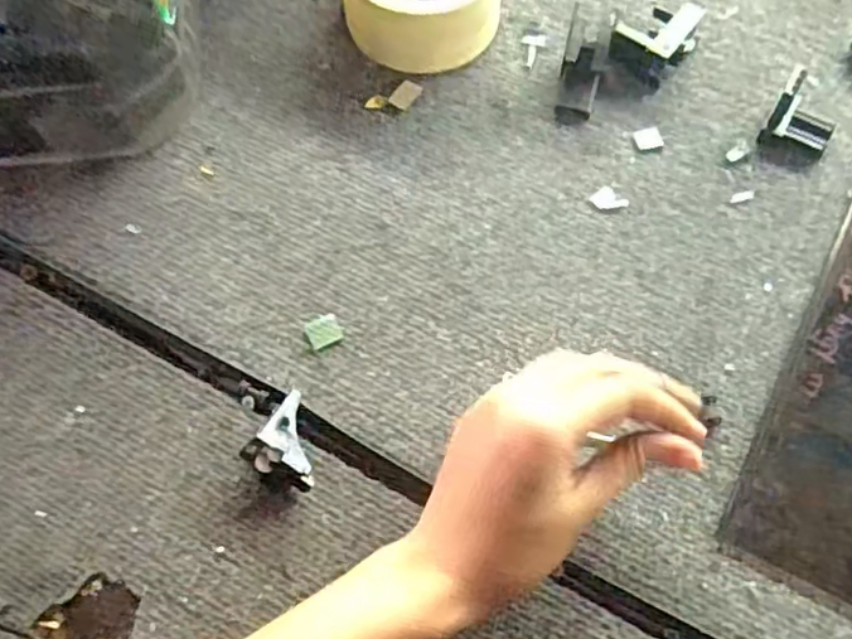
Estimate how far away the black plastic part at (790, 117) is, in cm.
43.7
